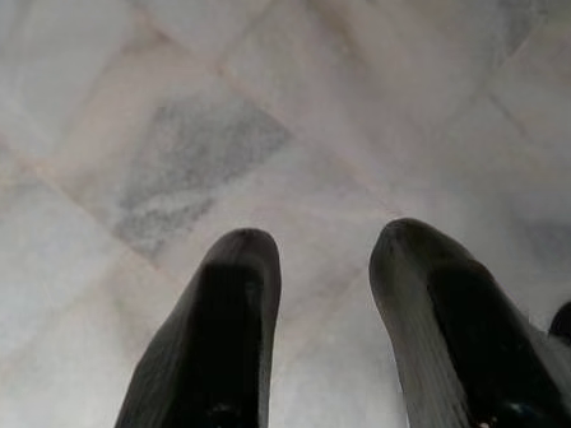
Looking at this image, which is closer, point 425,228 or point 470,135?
point 425,228

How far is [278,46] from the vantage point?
0.691 m

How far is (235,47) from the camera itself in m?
0.696

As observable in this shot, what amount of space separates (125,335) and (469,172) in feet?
1.629

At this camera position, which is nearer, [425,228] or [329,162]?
[425,228]

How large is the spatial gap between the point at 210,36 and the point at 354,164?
26.3 centimetres

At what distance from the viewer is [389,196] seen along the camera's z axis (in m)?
0.665

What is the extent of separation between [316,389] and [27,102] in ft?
1.820

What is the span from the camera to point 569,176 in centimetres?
64.8

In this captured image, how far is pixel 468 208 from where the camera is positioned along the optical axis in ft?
2.151

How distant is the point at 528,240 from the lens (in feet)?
2.122

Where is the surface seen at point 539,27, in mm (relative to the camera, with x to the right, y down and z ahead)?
(331, -243, 664)

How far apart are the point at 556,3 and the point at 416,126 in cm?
24.5

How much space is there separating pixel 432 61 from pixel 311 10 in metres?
0.175

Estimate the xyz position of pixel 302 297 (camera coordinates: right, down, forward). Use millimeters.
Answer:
(23, 108, 665)

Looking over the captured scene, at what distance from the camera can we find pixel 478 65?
0.667m

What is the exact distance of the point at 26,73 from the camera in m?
0.727

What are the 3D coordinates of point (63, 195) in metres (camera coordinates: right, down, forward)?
(-0.303, -0.025, 0.707)

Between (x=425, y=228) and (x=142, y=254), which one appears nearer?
(x=425, y=228)

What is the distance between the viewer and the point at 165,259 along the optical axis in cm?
68.7

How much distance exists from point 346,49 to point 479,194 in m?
0.257
